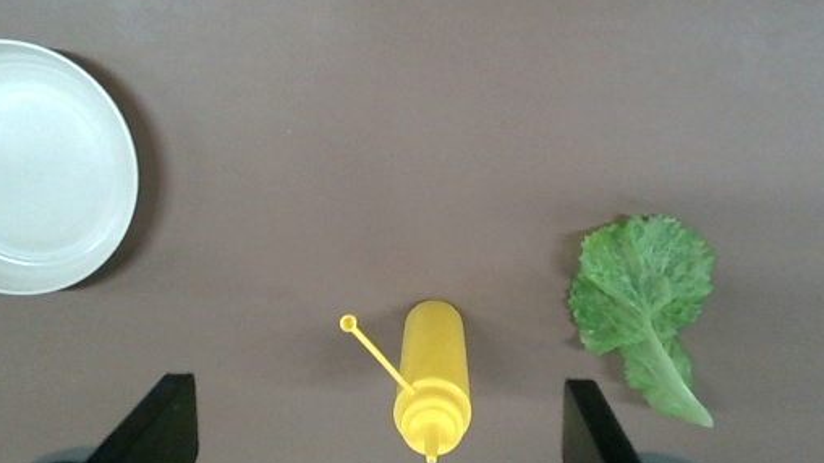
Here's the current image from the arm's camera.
how do i move the hand so it points straight at the yellow sauce bottle at (431, 405), left/right and up/down
(in inches)
=> 0.6 inches to the right / 4.2 inches down
The lettuce at (640, 287), left of the hand or right of it?
=> right
What's the along-axis gap between the gripper tips and the yellow sauce bottle at (431, 405)? (in inches)
=> 7.6 inches
How far must you still advance to be level with the lettuce at (640, 287)? (in inches)
=> 12.4 inches
